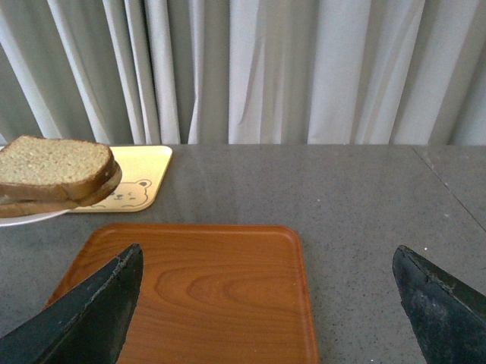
Query: Move the jaws to point at the wooden tray at pixel <223, 299>: how far each way? No need to be exact. Spell it out.
Result: Three centimetres to the left, then twenty-three centimetres down.
Query: The bread at pixel <53, 171>, left or right of the fingertips, and how much? No need to be exact. Spell it out.
Result: Twenty-two centimetres to the left.
Query: What's the approach distance from the fingertips to the bread at pixel <53, 171>? No need to be exact. Spell it out.
Result: Twenty-three centimetres.
